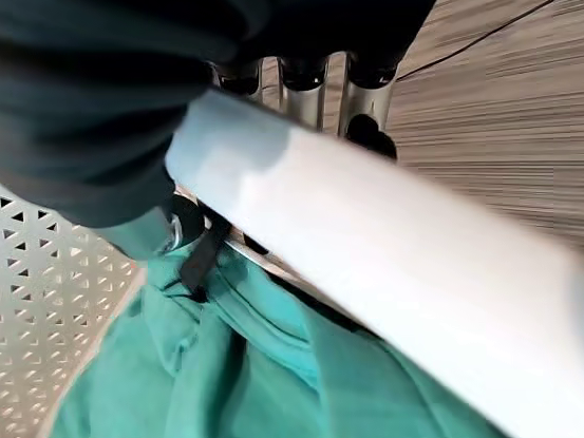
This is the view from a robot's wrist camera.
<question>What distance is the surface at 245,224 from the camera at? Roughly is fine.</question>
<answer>9 cm.</answer>
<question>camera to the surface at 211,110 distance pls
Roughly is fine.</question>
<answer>8 cm.</answer>
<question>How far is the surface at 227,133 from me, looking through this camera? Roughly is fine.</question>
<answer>8 cm.</answer>
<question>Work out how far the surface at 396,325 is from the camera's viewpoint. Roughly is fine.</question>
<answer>7 cm.</answer>
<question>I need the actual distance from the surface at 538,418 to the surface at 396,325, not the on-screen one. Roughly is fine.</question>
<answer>3 cm.</answer>
